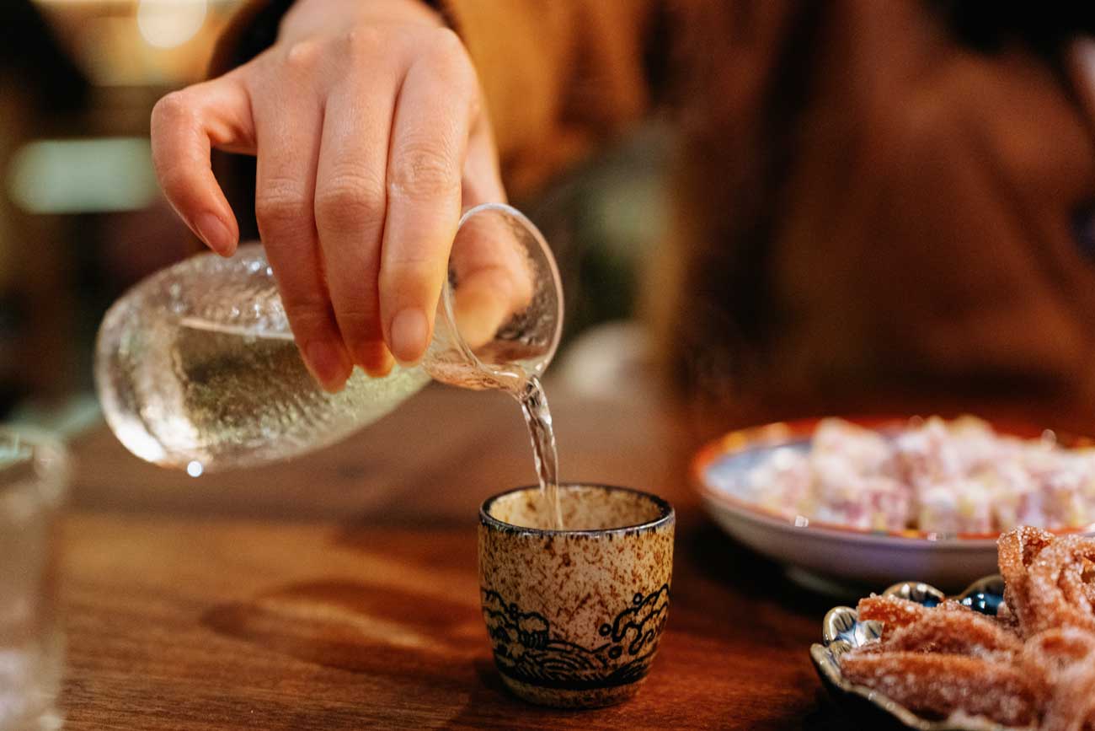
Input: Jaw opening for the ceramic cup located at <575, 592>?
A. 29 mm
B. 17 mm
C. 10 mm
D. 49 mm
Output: D.
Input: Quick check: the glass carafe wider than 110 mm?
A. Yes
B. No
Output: B.
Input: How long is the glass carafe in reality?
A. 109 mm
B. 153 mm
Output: B.
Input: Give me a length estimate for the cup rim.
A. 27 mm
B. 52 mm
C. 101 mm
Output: B.
